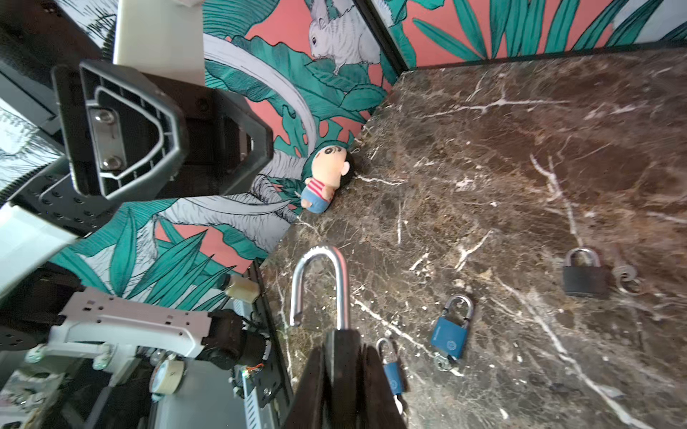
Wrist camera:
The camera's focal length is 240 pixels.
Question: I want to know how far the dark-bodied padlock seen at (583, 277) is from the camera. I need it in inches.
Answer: 9.8 inches

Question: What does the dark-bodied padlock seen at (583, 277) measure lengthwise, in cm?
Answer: 5.3 centimeters

